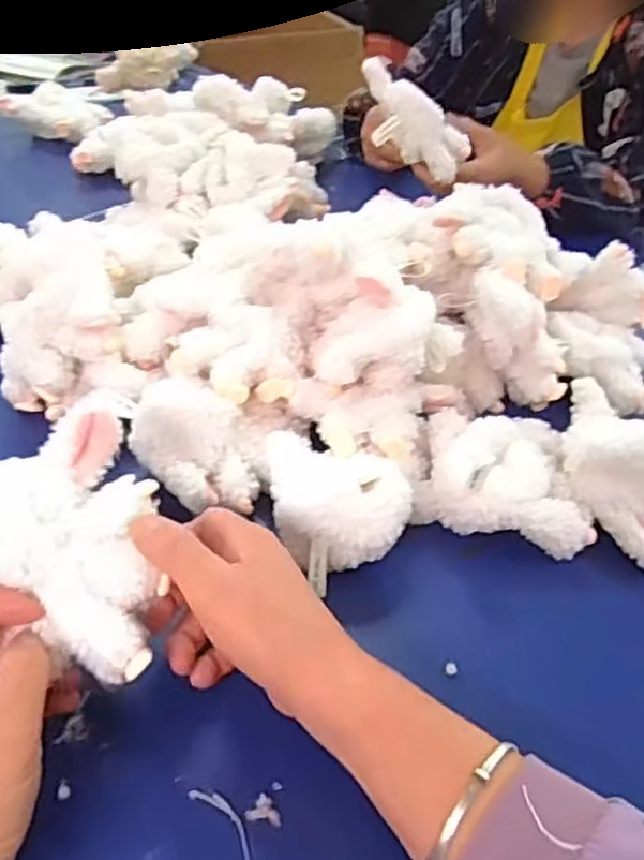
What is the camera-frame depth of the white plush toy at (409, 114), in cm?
72.9
